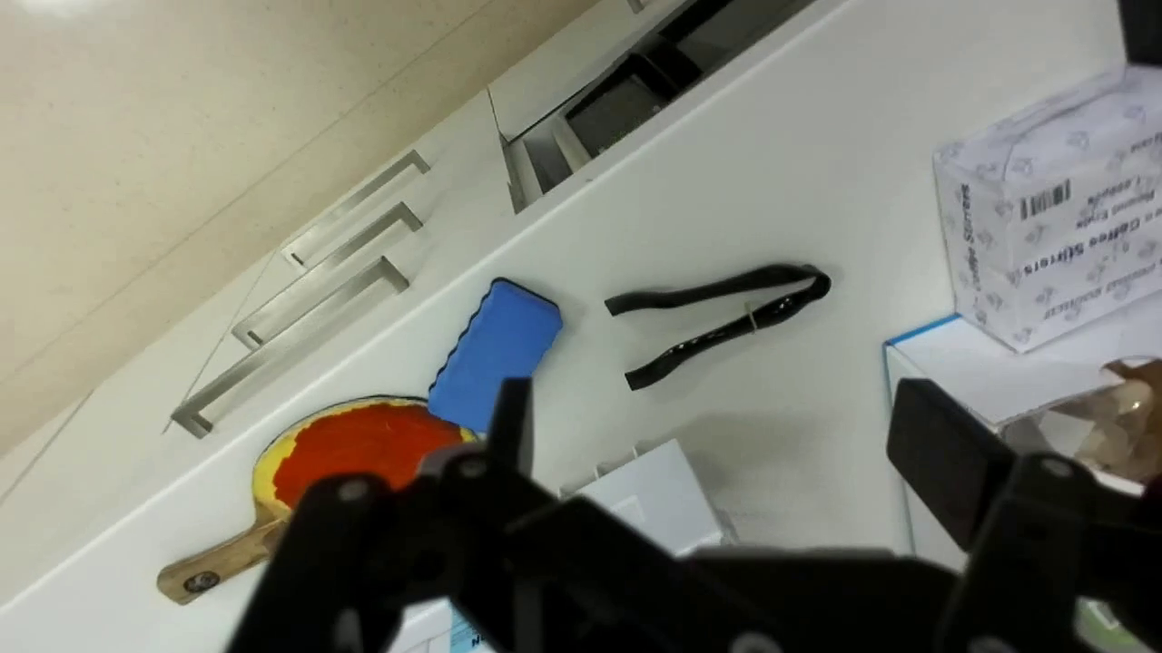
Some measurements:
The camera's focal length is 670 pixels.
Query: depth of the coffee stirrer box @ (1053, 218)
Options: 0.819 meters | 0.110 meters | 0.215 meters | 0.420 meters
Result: 0.420 meters
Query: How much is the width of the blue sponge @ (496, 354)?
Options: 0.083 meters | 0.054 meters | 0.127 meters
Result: 0.054 meters
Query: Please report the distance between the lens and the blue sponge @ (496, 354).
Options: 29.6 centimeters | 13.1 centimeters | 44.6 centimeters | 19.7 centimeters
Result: 44.6 centimeters
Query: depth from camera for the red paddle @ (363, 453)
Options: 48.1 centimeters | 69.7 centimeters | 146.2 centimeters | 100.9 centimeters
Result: 48.1 centimeters
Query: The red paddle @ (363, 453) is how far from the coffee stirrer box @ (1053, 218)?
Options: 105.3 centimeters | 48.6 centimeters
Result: 48.6 centimeters
